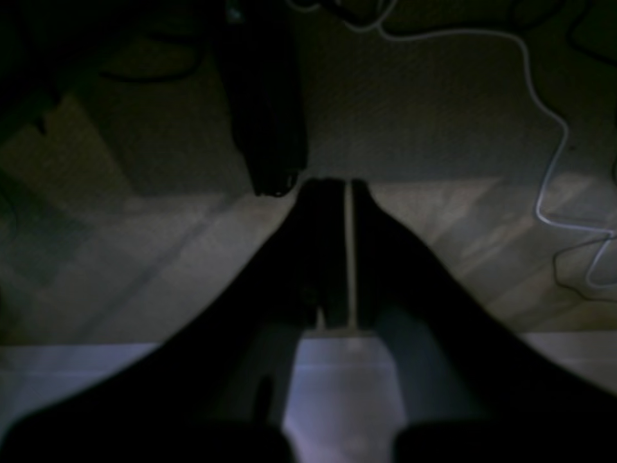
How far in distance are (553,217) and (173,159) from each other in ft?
2.791

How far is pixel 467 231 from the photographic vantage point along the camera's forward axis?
819mm

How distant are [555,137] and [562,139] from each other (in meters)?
0.014

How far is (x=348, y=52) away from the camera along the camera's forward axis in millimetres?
566

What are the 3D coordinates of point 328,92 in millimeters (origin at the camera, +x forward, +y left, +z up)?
(615, -36, 241)

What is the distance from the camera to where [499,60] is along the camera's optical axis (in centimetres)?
55.1

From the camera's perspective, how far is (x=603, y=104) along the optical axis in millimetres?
584

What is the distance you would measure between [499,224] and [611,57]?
384 millimetres

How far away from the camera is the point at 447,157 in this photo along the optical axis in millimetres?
678

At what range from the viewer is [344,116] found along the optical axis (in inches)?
25.22

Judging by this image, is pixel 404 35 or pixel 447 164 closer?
pixel 404 35

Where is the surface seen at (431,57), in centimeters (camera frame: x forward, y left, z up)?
(56.0, -20.3, 28.6)

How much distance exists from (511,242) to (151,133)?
0.839 metres

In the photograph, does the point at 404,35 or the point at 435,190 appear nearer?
the point at 404,35

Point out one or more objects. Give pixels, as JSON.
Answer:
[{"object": "white cable", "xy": [554, 161]}, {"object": "dark post", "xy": [268, 97]}]

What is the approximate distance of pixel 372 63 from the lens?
575 mm

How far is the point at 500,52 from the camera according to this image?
54.3cm

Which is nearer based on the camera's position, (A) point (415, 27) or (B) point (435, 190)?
(A) point (415, 27)
